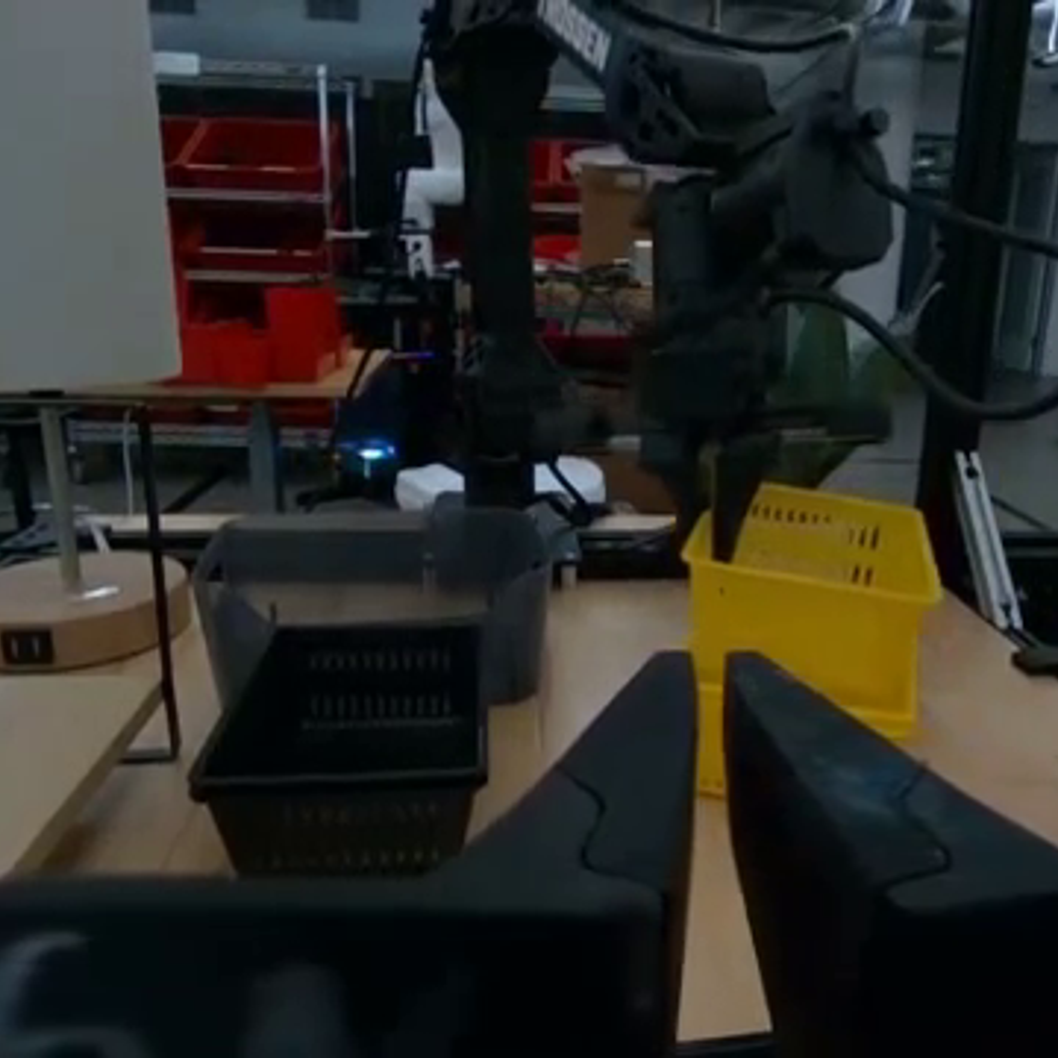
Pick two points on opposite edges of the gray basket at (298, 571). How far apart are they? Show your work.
Real span: about 19.8 cm
Edge pixels: (198, 609), (545, 606)
Span in the image = sqrt((545 - 198)^2 + (609 - 606)^2) = 347 px
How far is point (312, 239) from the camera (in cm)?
351.8
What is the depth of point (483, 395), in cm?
68.4
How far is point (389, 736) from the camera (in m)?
0.500
